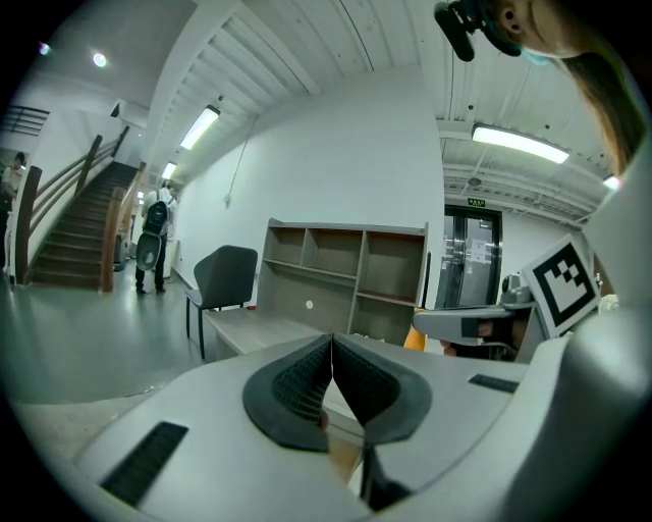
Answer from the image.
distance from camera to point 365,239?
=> Somewhere near 0.66 metres.
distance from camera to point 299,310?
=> 0.92 metres or so.
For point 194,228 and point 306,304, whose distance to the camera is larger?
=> Point 194,228, by depth.
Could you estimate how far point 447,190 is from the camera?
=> About 2.37 metres from the camera.
